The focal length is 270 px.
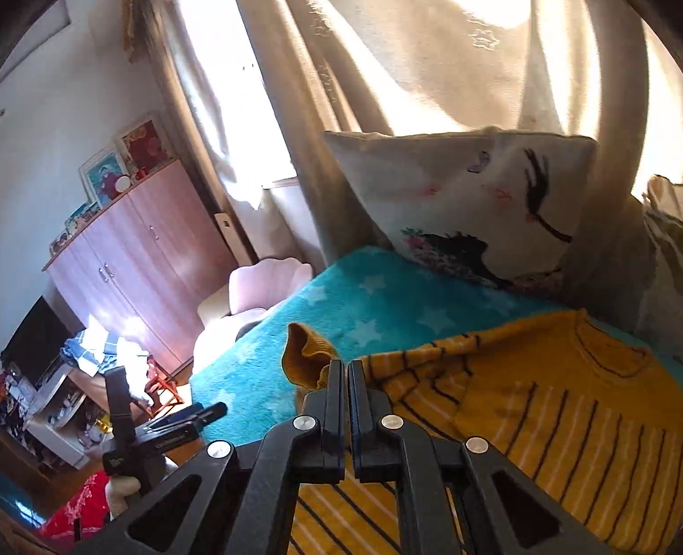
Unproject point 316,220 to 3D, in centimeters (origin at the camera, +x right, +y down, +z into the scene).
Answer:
(-5.6, -12.8, 60.2)

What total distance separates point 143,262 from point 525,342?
1.766 m

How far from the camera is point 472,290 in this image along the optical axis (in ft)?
1.204

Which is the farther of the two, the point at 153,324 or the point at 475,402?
the point at 153,324

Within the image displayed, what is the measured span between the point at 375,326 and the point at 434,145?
25.5 cm

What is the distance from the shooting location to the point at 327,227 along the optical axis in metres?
0.605

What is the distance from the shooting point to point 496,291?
34.8 centimetres

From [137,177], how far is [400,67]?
175.1cm

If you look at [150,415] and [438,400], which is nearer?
[438,400]

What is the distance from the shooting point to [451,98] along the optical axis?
0.337 metres

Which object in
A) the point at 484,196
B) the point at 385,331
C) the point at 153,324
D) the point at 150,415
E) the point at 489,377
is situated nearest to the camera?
the point at 489,377

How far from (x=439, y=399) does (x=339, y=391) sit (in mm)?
197

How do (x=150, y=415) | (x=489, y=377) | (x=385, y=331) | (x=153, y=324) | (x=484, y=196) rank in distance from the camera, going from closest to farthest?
(x=489, y=377)
(x=484, y=196)
(x=385, y=331)
(x=150, y=415)
(x=153, y=324)

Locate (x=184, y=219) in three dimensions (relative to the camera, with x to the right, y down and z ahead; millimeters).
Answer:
(-953, -364, 1444)

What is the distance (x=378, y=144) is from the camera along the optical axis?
357 mm

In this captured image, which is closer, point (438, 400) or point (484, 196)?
point (438, 400)

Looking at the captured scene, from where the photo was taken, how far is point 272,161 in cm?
86.2

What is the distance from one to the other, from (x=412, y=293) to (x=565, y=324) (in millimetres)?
230

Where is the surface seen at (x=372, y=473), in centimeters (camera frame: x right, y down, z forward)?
(0.8, 5.2, 5.9)

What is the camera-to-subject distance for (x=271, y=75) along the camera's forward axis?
1.504ft

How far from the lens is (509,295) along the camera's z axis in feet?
1.086

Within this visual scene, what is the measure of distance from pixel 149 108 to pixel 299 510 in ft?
7.927

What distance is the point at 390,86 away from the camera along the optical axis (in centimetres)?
39.4
